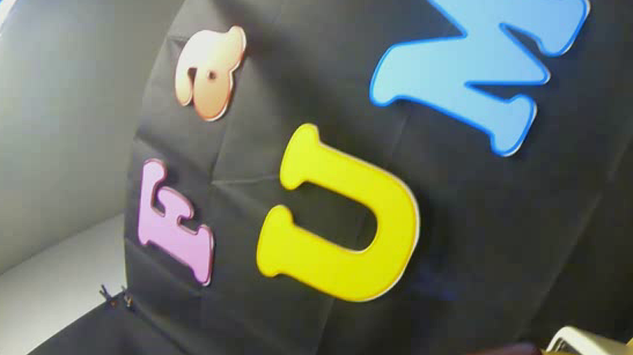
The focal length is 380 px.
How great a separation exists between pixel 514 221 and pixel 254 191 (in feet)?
1.643

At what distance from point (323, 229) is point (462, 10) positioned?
0.496 meters

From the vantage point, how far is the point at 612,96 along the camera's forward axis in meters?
0.419

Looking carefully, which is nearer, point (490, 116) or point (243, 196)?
point (490, 116)

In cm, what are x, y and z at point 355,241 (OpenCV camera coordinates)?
(7.0, 13.0, 66.4)

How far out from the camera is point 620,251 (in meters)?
0.433

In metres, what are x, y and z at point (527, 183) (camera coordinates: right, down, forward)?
(0.317, 0.002, 0.503)

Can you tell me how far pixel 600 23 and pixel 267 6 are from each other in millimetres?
621

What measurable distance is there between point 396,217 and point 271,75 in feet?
1.303

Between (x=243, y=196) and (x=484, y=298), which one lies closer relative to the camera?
(x=484, y=298)

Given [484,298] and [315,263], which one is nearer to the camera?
[484,298]

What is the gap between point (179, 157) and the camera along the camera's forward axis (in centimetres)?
87.2

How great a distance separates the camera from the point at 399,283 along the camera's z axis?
631mm

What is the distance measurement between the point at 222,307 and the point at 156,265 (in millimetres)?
272

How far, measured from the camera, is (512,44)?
493mm

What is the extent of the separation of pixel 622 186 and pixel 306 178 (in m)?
0.541

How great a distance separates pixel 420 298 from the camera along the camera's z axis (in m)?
0.616

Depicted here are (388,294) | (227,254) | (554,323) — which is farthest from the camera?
(227,254)

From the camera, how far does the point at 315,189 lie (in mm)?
688

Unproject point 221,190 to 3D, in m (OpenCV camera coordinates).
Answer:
(-0.212, 0.023, 0.806)

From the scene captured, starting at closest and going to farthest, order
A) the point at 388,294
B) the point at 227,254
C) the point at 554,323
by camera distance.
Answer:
1. the point at 554,323
2. the point at 388,294
3. the point at 227,254

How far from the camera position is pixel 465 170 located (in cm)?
55.0

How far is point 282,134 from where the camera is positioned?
28.03 inches
